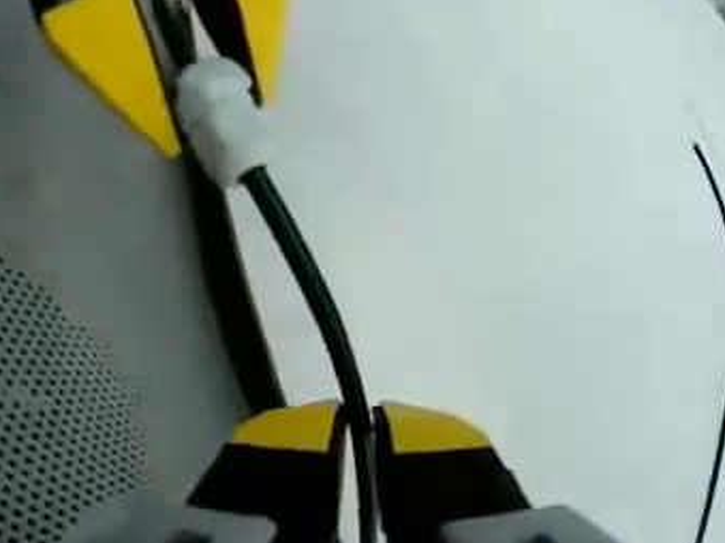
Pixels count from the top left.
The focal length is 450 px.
Input: Locate the gland and estimate the distance from the camera (cm).
Output: (223,116), 9.3 centimetres
